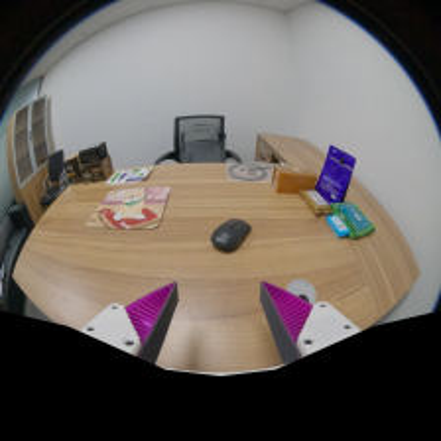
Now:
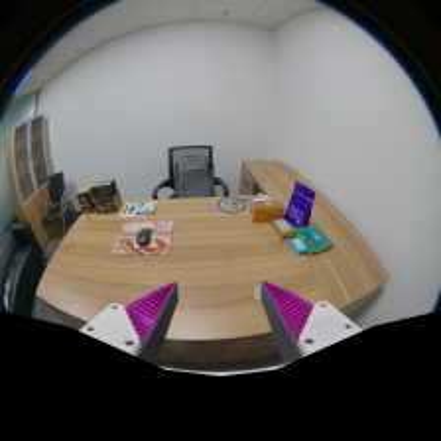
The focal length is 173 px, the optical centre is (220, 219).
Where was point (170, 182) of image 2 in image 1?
[175, 154]
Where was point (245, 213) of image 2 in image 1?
[265, 181]
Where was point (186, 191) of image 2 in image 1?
[192, 163]
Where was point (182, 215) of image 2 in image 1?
[182, 181]
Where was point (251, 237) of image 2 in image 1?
[275, 210]
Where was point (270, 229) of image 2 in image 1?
[300, 202]
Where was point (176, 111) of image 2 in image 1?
[185, 82]
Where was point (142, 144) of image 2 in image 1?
[147, 117]
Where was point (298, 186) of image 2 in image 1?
[333, 150]
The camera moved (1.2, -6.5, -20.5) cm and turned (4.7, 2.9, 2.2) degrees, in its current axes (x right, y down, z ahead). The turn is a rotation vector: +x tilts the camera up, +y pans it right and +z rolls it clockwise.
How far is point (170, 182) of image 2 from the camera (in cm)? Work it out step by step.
In image 1: (175, 154)
Lens distortion: too large to triangulate
Depth by eye ~ 153.5 cm
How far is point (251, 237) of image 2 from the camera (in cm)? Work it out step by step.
In image 1: (275, 210)
Lens distortion: small
Without the rotation = (275, 210) rotated by (-4.7, -2.9, -2.2) degrees = (265, 222)
Disparity in y = 222 - 237 = -15 px
Pixels from centre = 222 - 219 = 3 px
Depth = (focal length * move down - pixels from centre * move ahead) / disparity = (173 * (-6.5) - 3 * (-20.5)) / (-15) = (-1124.5 - (-61.5)) / (-15) = -1063 / (-15) = 70.9 cm
